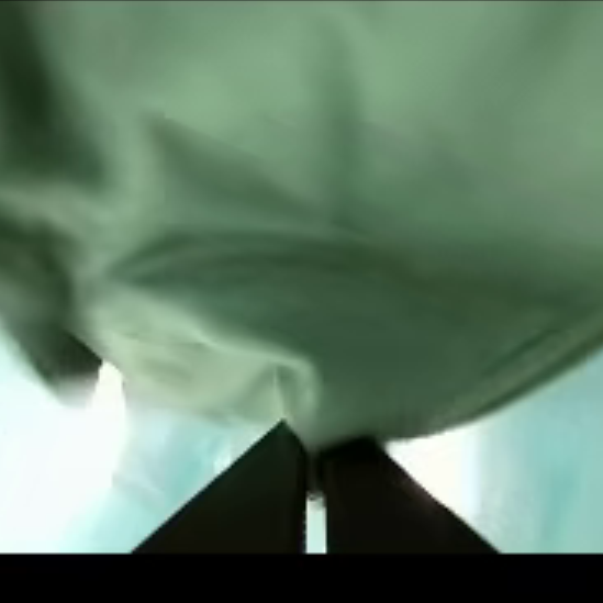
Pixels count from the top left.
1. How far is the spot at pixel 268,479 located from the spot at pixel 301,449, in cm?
1.6 centimeters.
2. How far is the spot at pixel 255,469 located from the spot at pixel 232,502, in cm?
1.5 centimeters.
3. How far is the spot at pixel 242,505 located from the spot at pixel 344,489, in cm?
1.9 centimeters.
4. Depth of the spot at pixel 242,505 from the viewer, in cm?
11.7 centimeters.
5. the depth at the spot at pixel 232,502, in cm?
11.8 centimeters.
